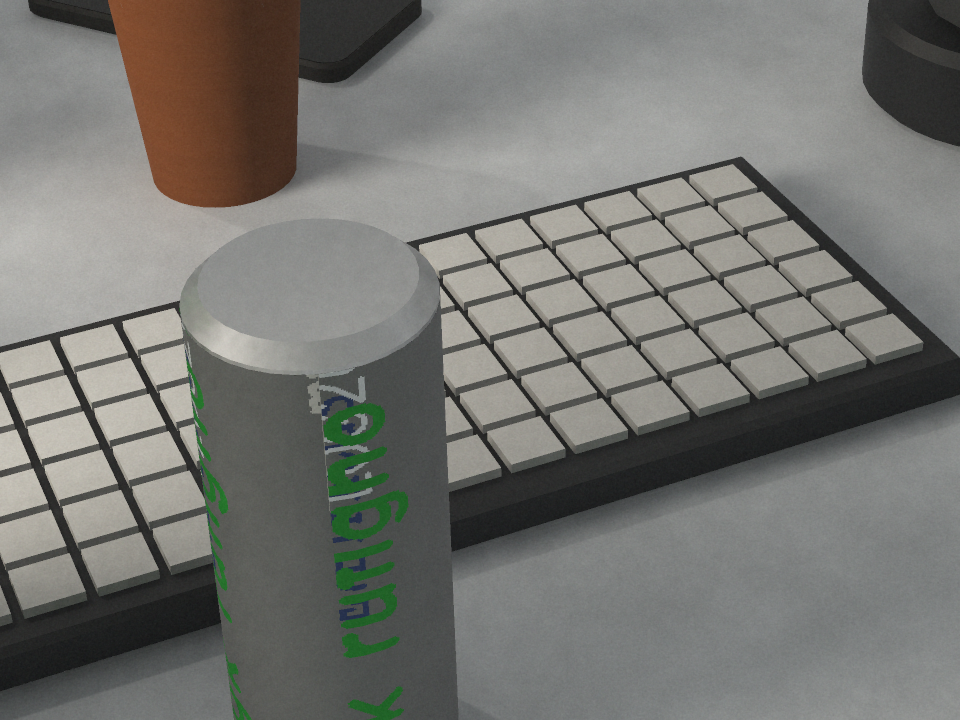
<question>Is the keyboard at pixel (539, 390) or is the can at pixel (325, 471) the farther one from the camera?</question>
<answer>The keyboard</answer>
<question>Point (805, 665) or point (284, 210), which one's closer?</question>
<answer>Point (805, 665)</answer>
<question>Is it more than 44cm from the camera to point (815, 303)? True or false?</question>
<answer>True</answer>
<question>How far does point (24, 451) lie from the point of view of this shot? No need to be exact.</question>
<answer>57cm</answer>
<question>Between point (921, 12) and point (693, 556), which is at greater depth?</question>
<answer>Point (921, 12)</answer>
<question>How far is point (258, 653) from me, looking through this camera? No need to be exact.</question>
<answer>46cm</answer>
